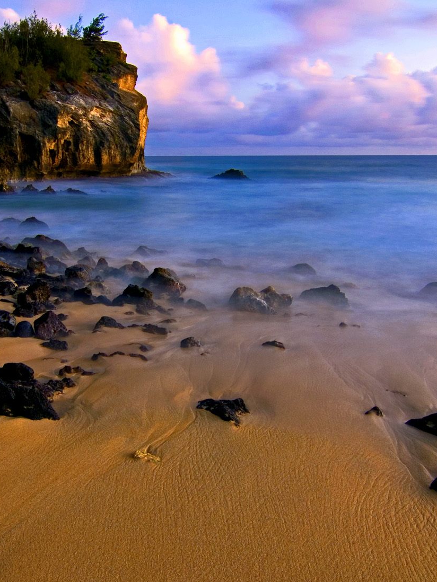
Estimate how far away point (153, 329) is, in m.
4.922
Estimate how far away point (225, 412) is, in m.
3.248
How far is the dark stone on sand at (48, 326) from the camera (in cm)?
458.2
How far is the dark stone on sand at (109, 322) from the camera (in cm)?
494.5
